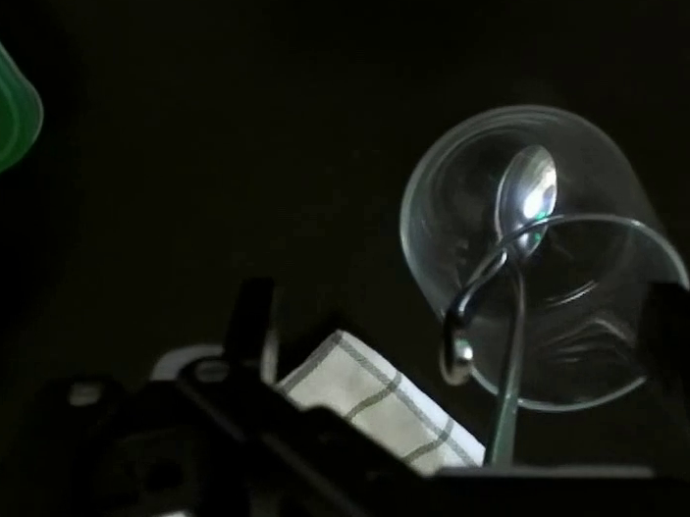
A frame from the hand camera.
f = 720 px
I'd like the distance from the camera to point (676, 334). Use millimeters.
151 mm
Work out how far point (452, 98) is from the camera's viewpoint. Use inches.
11.6 in
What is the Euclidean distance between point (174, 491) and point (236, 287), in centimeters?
22.0 cm
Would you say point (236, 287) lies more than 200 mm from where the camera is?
yes
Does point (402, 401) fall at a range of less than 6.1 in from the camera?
no
